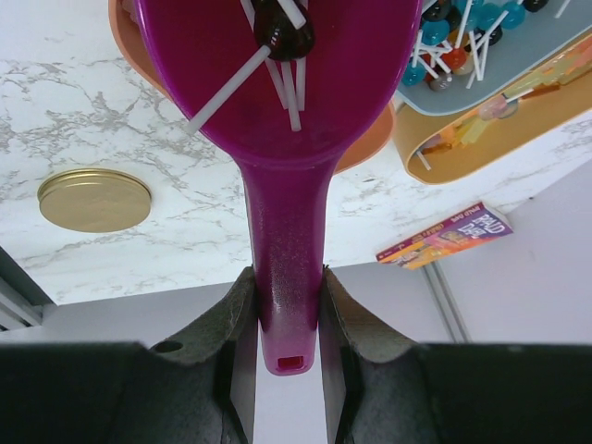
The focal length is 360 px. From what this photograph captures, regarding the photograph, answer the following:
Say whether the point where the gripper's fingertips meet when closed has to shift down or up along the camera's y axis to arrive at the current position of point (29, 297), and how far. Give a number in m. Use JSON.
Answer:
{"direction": "down", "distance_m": 0.078}

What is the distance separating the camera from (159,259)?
447 mm

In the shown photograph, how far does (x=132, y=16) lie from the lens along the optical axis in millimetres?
155

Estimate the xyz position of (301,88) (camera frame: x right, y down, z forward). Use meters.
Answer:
(0.002, -0.030, 0.081)

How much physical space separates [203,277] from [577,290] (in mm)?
550

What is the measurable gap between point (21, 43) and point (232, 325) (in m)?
0.19

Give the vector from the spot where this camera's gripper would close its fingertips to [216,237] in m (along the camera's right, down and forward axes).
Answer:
(-0.090, -0.004, 0.280)

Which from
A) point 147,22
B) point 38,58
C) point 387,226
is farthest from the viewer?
point 387,226

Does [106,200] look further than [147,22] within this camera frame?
Yes

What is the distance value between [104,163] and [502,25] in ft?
0.95

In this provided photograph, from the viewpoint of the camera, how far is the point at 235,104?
8.1 centimetres

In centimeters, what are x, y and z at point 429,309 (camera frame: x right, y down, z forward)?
(27.8, 17.7, 74.0)

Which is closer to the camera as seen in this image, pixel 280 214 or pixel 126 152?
pixel 280 214

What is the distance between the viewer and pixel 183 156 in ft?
0.94

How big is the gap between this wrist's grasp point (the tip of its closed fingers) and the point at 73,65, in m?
0.17

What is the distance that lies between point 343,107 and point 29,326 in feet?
2.09

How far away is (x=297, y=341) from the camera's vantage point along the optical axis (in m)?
0.13

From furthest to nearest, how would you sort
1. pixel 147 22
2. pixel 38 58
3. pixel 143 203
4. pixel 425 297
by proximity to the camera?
pixel 425 297 → pixel 143 203 → pixel 38 58 → pixel 147 22

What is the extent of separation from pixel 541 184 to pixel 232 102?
59.3cm

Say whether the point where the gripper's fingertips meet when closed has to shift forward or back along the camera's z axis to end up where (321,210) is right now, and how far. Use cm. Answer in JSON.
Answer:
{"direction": "back", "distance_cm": 4.6}

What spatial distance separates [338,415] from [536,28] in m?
0.26

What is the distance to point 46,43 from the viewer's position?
0.18 meters

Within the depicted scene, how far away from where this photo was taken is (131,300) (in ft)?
1.92

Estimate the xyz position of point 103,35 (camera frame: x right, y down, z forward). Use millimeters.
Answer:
(-100, -98, 186)

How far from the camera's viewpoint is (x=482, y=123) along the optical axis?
31.6 centimetres

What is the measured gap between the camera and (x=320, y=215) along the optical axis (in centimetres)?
10.3

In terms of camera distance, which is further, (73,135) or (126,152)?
(126,152)
